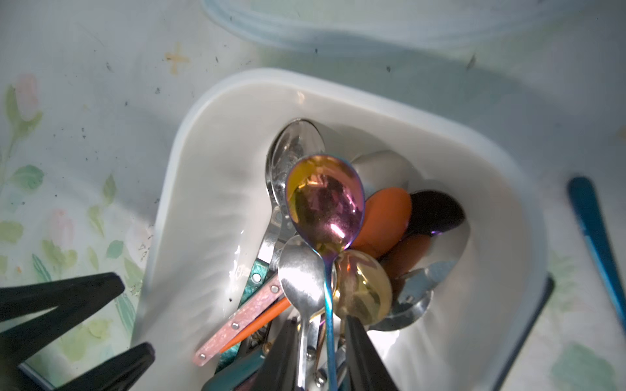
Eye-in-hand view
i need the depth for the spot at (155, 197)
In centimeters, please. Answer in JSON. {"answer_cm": 20.0}
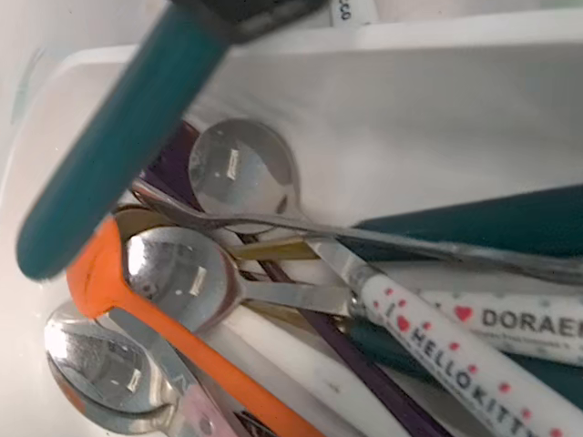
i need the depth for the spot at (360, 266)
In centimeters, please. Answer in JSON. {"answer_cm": 19.3}
